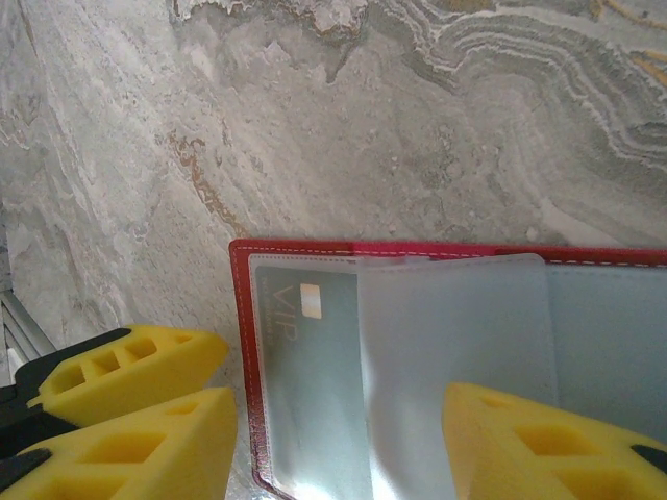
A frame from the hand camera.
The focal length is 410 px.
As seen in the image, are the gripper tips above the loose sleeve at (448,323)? No.
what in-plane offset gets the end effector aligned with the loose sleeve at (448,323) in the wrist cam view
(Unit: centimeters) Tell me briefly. Correction is 3.0 cm right and 0.7 cm up.
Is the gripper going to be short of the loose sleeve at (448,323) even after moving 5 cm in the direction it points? no
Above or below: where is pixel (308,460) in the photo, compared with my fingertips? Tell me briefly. In the photo, pixel (308,460) is below the fingertips.
